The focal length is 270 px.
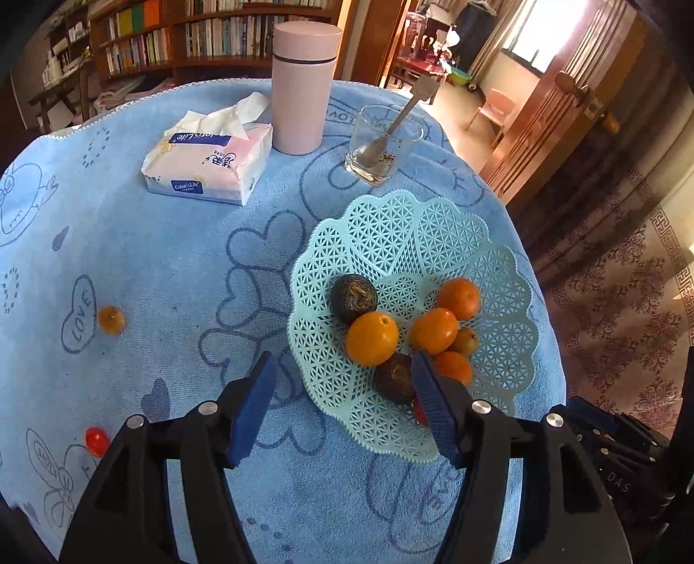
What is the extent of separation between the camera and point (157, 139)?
255 millimetres

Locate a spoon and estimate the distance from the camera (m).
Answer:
[382,148], 0.243 m

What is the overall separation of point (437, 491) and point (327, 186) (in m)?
0.319

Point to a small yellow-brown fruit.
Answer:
[112, 320]

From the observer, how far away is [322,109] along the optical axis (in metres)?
0.247

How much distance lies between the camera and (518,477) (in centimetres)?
17.4

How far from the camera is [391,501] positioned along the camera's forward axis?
167 mm

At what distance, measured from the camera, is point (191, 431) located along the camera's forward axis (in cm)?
6.0

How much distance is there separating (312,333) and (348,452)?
0.101m

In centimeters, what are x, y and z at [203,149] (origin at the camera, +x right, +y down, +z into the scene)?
(-13.4, -13.0, 20.4)

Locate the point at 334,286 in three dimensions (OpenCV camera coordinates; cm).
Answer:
(-0.8, 0.0, 20.5)

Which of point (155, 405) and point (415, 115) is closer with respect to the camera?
point (155, 405)

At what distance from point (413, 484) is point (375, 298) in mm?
166

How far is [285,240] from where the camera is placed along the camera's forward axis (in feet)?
0.781

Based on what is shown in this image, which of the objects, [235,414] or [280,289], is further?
[280,289]

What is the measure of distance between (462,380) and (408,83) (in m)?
2.749

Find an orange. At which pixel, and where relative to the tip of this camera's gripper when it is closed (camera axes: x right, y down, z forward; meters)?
(372, 339), offset (0.019, 0.001, 0.049)

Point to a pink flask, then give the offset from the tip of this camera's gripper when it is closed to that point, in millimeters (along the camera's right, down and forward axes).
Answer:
(304, 87), offset (-39, -230, 76)

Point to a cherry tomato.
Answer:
[96, 441]

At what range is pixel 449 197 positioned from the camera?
30.3cm

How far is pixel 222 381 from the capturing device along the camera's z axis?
18.3 centimetres

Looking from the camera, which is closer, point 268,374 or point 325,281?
point 268,374

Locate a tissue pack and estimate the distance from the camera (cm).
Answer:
(208, 165), 20.5 cm
